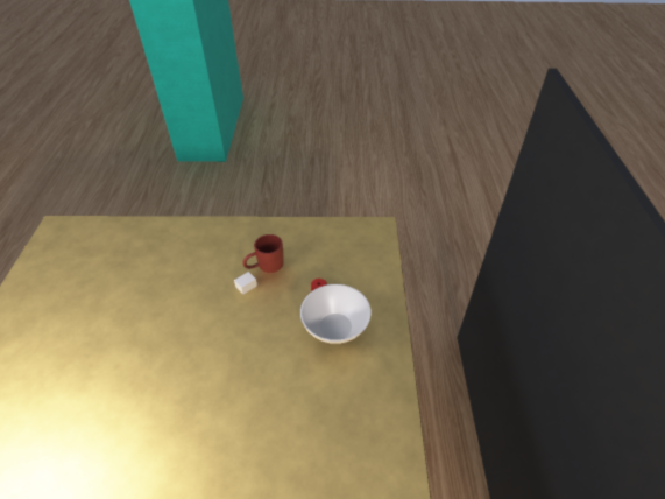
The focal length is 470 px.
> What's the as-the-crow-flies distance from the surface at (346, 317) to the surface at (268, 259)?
26.2 cm
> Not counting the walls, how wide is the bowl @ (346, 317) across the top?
16.3 cm
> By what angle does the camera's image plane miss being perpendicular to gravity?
45°
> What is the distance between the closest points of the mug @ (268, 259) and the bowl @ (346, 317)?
16.0 cm
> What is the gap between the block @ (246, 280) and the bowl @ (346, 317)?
17.1 cm
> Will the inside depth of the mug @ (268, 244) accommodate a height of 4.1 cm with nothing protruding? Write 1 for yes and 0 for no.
1
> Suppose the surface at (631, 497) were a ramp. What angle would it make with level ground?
90°
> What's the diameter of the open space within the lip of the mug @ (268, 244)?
6.8 cm
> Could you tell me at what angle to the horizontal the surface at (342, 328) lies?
1°
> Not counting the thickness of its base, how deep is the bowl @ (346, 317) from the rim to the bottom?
6.2 cm
